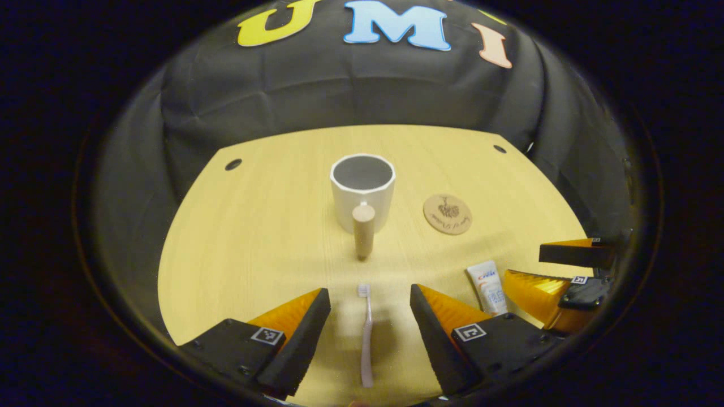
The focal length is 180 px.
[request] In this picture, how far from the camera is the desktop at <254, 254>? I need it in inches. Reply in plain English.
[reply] From the lens, the desktop at <254, 254> is about 9.7 inches away.
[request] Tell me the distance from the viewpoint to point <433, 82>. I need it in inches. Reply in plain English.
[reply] Measured from the camera, point <433, 82> is 16.1 inches away.
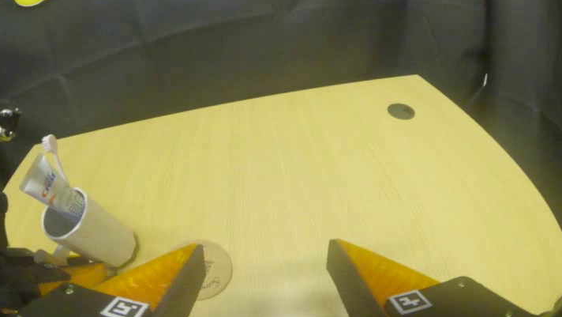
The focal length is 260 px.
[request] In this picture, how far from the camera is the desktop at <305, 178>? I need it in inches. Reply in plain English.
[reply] From the lens, the desktop at <305, 178> is about 13.1 inches away.
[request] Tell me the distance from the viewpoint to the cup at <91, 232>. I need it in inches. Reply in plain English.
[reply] Measured from the camera, the cup at <91, 232> is 7.4 inches away.
